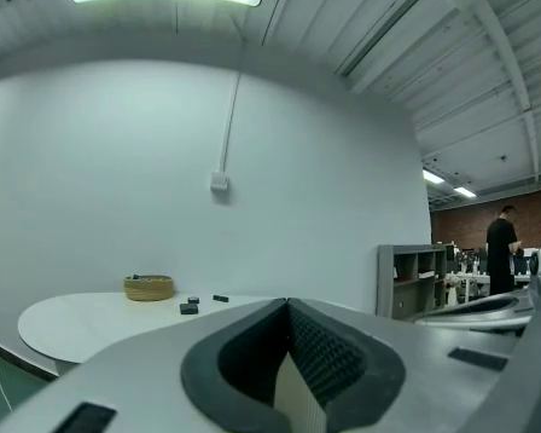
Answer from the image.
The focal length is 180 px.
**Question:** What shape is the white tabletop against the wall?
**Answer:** The white tabletop has a rounded, oval-like end.

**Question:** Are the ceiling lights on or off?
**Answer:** They are on.

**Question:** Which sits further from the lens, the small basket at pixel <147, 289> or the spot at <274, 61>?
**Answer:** The spot at <274, 61>.

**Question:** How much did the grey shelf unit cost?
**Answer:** Can't tell from the photo.

